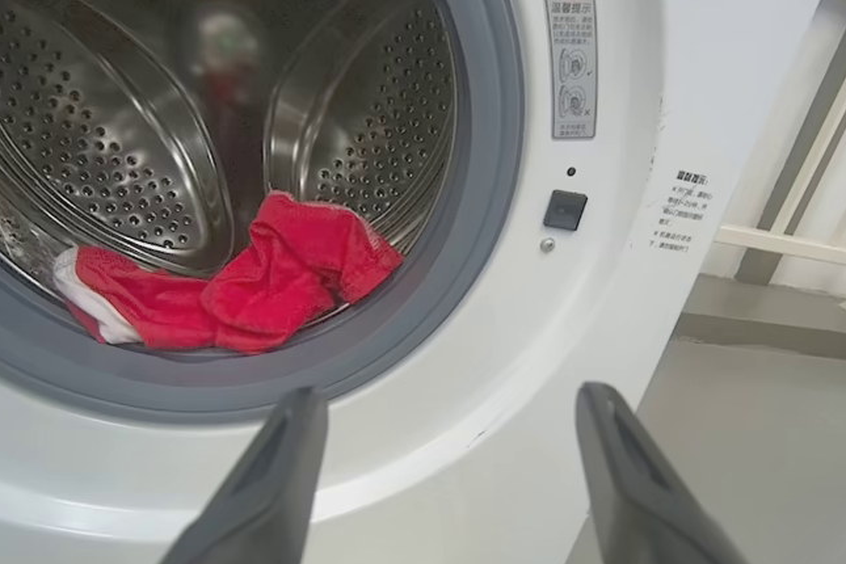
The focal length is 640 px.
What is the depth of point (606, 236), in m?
0.36
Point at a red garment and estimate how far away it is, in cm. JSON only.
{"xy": [318, 260], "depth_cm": 41.5}
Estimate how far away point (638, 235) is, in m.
0.35
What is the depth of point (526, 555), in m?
0.47
